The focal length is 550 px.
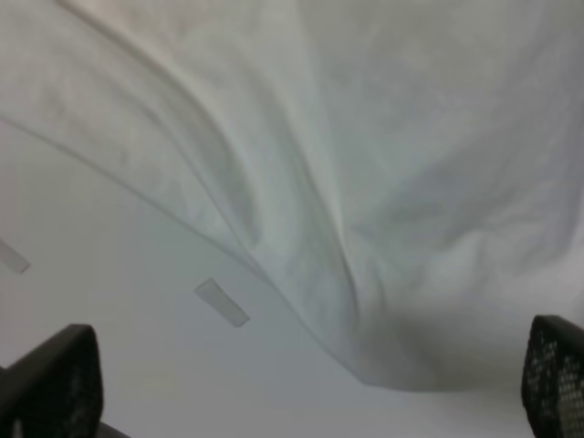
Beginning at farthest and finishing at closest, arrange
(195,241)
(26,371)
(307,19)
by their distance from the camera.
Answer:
(195,241)
(307,19)
(26,371)

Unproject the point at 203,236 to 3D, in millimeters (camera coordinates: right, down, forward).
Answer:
(-43, 8, 264)

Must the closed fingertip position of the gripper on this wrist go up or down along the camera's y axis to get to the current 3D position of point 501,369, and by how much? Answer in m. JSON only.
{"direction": "down", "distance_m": 0.040}

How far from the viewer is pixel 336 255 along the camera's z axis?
25.5cm

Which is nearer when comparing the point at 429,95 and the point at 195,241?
the point at 429,95

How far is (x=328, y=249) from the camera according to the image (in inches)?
10.01

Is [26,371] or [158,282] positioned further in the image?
[158,282]

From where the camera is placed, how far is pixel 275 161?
23.6cm

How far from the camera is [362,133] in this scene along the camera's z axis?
227 mm

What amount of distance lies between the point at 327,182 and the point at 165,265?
0.10 m

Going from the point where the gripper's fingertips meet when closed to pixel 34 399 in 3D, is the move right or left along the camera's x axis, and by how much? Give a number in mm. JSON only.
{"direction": "left", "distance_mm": 47}

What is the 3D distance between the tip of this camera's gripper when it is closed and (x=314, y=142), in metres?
0.13

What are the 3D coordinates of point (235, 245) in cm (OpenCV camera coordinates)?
(-2.7, 1.2, 25.5)

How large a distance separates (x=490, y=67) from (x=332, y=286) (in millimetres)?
117

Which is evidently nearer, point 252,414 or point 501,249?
point 501,249

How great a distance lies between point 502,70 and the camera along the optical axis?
8.31 inches

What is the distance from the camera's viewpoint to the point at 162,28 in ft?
0.75

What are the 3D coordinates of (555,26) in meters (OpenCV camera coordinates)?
(0.095, -0.070, 0.204)

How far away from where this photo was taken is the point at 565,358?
113 mm

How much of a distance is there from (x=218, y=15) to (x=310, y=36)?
0.125 feet

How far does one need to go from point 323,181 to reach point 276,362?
105 mm

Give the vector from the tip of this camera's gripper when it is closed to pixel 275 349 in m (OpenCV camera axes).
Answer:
(-0.012, 0.036, 0.163)

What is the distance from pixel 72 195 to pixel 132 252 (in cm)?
3.9

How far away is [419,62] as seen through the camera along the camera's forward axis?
21.2cm

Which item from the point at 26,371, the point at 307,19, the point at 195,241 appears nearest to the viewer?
the point at 26,371

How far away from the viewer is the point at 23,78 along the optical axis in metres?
0.25

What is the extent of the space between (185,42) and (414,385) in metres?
0.19
